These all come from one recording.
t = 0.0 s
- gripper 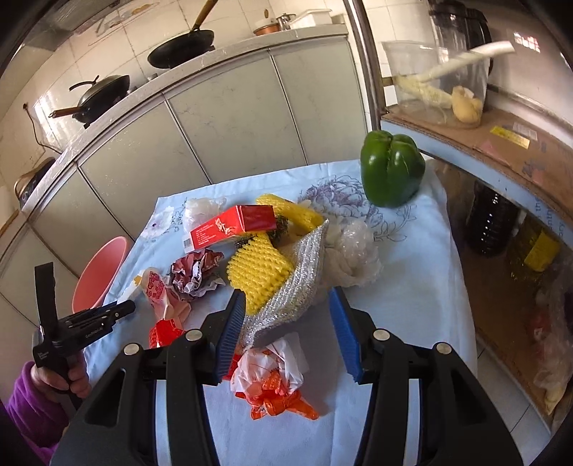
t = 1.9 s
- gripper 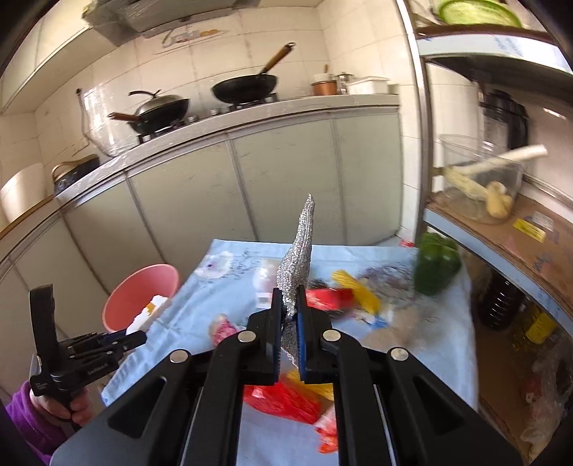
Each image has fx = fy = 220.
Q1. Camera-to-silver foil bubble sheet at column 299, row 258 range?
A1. It's roughly 5.2 inches from the lens.

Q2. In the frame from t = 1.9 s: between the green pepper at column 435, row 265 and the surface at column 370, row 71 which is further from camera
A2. It would be the surface at column 370, row 71.

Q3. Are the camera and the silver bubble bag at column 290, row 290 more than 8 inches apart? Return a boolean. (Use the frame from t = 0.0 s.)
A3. False

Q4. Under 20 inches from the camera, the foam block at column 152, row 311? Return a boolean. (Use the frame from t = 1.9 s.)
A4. True

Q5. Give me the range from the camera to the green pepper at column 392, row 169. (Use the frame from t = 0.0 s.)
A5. It's 7.9 inches away.

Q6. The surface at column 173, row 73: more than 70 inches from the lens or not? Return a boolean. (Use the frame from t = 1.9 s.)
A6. False

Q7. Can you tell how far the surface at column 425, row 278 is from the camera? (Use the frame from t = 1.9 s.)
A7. Looks like 10.3 inches.

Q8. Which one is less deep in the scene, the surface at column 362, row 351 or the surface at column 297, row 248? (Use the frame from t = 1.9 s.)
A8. The surface at column 362, row 351.

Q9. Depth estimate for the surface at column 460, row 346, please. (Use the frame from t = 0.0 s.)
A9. The depth is 4.6 inches.

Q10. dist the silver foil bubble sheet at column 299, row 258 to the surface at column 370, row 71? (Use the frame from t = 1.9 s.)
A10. Best guess: 46.1 inches.

